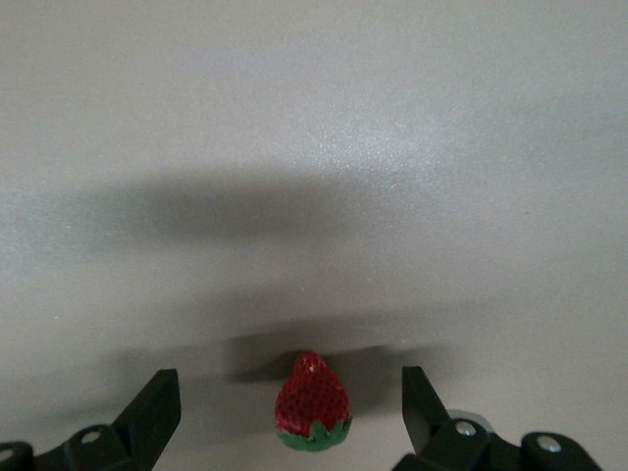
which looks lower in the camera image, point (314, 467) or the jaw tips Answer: Point (314, 467)
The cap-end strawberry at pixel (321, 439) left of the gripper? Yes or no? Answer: No
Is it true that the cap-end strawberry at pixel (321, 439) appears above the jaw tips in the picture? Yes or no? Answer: No
